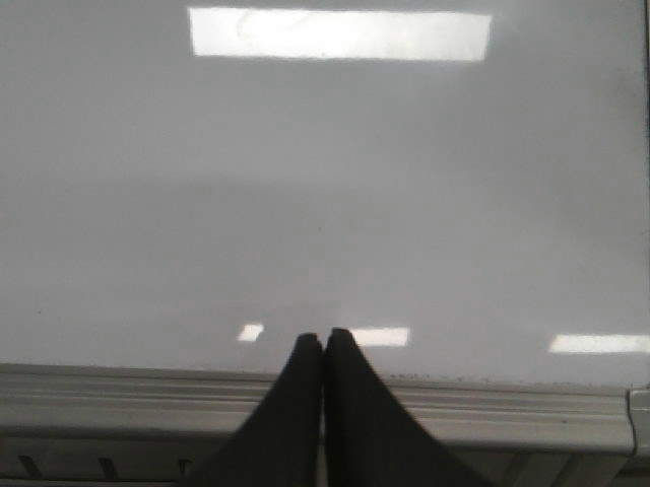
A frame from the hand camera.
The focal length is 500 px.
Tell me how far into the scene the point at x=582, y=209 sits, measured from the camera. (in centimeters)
20.8 cm
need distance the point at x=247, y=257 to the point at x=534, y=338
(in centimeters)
11.4 cm
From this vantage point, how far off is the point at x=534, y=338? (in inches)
7.5 in
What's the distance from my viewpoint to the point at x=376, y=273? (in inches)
7.7 in
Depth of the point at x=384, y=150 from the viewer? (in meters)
0.207 m
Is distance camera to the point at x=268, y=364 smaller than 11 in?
Yep
